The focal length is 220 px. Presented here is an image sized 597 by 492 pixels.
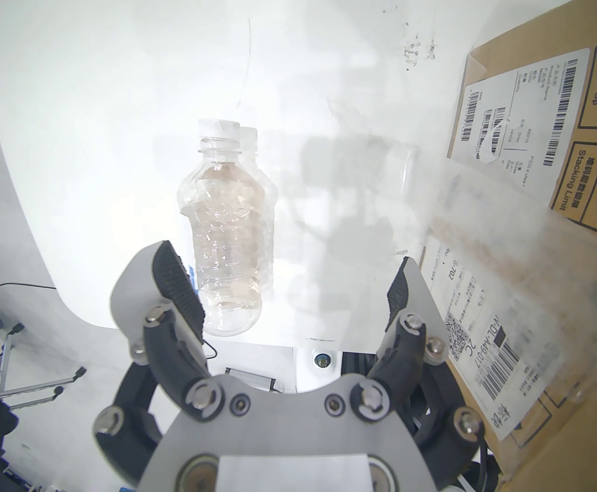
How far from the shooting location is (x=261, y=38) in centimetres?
16.0

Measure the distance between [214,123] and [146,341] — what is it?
0.180m

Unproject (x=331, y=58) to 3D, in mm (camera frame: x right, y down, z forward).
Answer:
(31, -144, 162)

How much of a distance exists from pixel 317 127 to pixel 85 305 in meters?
0.370

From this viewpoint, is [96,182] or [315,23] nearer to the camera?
[315,23]

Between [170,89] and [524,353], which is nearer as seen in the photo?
[524,353]

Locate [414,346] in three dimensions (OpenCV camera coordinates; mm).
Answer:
(44, 35, 77)

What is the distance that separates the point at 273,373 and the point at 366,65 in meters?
1.351

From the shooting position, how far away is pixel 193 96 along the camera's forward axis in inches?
7.05

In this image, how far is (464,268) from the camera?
0.516 ft

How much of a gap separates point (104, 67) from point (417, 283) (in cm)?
28.6

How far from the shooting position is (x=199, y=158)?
0.201 metres

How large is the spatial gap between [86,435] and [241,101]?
7.878ft

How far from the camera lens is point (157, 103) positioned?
0.600 ft

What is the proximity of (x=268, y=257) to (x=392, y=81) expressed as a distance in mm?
187

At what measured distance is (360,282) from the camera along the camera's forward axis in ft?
0.806

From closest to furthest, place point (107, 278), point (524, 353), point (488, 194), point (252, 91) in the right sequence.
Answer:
point (524, 353) → point (488, 194) → point (252, 91) → point (107, 278)

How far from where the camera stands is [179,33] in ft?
0.527

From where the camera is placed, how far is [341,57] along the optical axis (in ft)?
0.530

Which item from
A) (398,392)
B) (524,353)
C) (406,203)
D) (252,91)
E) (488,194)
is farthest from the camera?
(406,203)

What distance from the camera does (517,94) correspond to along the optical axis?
0.367 ft

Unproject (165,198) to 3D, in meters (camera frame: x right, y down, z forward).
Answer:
(-0.125, -0.050, 0.219)
